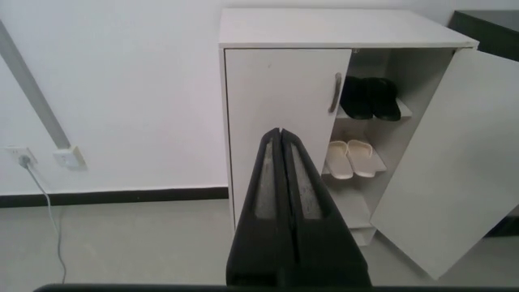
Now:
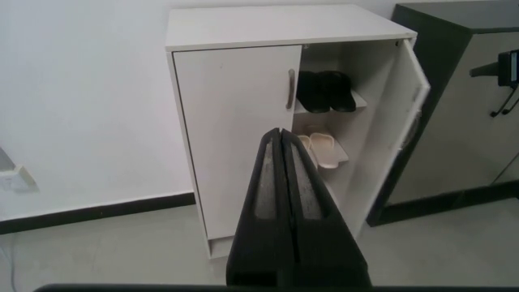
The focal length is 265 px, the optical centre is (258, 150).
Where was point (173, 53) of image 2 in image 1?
[225, 49]
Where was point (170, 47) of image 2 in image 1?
[223, 44]
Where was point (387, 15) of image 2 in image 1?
[444, 21]
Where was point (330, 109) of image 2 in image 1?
[373, 116]
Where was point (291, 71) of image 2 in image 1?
[338, 75]
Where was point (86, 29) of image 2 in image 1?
[144, 24]
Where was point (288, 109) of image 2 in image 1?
[330, 113]
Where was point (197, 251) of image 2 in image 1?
[224, 245]
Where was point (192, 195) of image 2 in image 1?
[226, 189]
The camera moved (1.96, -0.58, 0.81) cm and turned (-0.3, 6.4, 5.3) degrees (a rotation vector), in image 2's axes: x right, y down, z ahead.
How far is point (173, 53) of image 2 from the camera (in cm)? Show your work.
Match in image 1: (225, 49)
Lens distortion: small
Without the rotation = (225, 49) rotated by (0.3, -6.4, -5.3) degrees = (185, 50)
Shift in x = 185 - 173 = 12 px
Pixels from centre = 185 - 258 = -73 px
Depth = (focal length × move right - pixels from centre × move ahead) / shift = (265 × 1.96 - (-73) × 0.81) / 12 = (519.4 - (-59.13)) / 12 = 578.53 / 12 = 48.2 cm
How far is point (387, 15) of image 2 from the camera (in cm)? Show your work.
Match in image 1: (444, 21)
Lens distortion: small
Without the rotation = (444, 21) rotated by (0.3, -6.4, -5.3) degrees = (392, 13)
Shift in x = 392 - 387 = 5 px, too small to triangulate
Depth ≈ 84.3 cm
